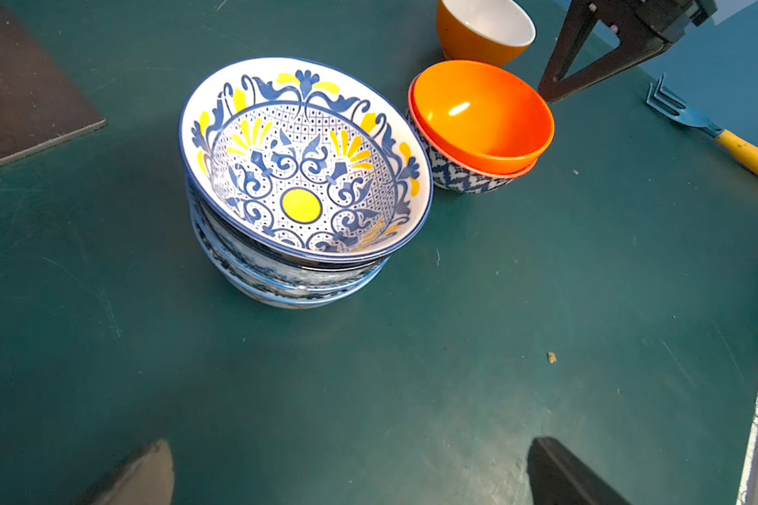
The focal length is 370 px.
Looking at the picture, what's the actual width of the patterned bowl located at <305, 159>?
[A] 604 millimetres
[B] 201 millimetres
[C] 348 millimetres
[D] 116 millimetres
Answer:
D
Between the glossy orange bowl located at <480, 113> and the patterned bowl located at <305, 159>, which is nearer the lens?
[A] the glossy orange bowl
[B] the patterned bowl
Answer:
B
